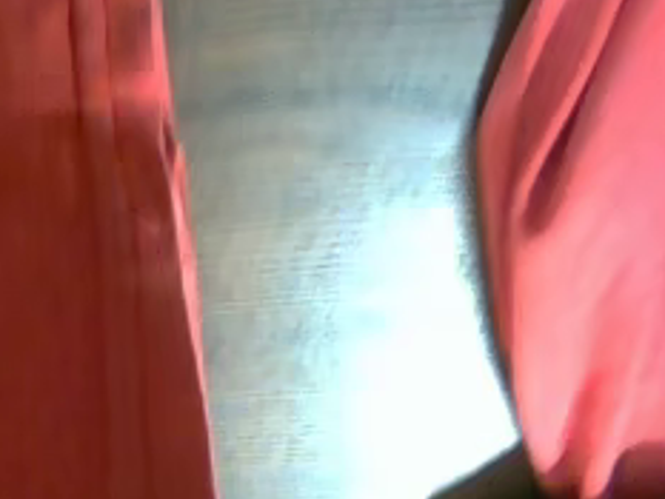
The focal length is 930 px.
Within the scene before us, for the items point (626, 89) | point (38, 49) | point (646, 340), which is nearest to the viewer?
point (38, 49)

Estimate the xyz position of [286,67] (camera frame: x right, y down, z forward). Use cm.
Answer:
(-1.0, -3.8, 20.0)

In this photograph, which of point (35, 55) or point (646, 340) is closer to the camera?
point (35, 55)

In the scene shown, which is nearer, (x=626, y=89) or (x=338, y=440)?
(x=626, y=89)

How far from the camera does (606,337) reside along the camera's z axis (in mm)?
239

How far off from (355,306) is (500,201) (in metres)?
0.04

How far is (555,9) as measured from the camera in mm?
198

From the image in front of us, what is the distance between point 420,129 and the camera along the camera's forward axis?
0.703 feet

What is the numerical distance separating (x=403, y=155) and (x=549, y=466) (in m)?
0.10

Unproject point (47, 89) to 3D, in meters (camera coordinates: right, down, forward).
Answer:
(-0.056, -0.032, 0.178)

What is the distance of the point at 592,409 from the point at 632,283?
39 millimetres

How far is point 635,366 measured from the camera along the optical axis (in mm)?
247

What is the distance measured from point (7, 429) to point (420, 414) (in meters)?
0.12

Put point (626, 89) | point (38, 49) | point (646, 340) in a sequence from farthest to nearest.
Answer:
point (646, 340) > point (626, 89) > point (38, 49)

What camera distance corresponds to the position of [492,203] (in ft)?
0.73

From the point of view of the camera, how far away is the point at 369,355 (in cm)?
24.4

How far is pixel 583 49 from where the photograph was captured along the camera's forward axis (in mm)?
197

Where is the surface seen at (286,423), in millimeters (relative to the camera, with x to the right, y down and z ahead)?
(-13, 47, 251)

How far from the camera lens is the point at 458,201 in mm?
226

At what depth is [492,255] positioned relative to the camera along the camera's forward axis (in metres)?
0.23

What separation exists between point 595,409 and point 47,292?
0.470 ft

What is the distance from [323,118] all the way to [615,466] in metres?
0.13
